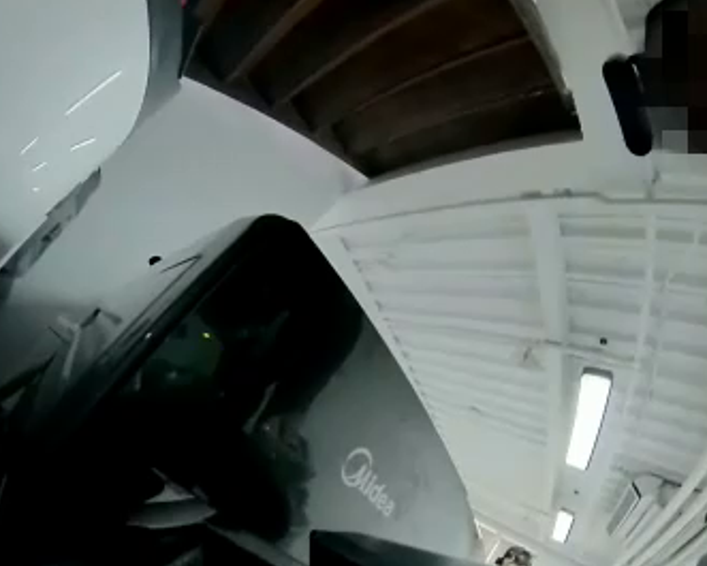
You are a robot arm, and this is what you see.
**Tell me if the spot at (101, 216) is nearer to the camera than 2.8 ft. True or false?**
False

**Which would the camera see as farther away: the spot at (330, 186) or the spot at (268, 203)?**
The spot at (330, 186)

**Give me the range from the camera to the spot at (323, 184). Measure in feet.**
Roughly 6.8 ft

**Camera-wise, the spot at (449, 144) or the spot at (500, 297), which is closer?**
The spot at (449, 144)

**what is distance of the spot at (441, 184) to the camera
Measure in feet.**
Roughly 6.0 ft

